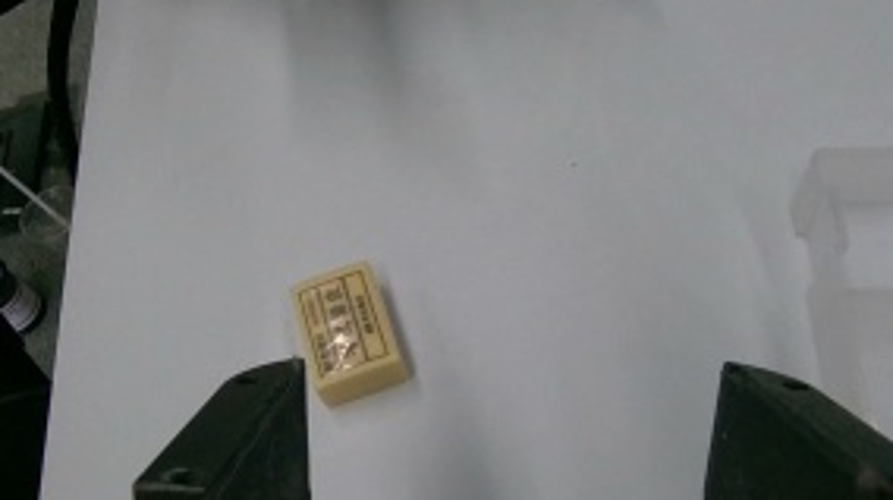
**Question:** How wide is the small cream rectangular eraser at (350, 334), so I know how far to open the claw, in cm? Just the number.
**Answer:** 2.3

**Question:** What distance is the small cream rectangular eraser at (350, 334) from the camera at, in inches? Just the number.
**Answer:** 6.8

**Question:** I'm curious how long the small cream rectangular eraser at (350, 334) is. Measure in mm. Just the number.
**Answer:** 34

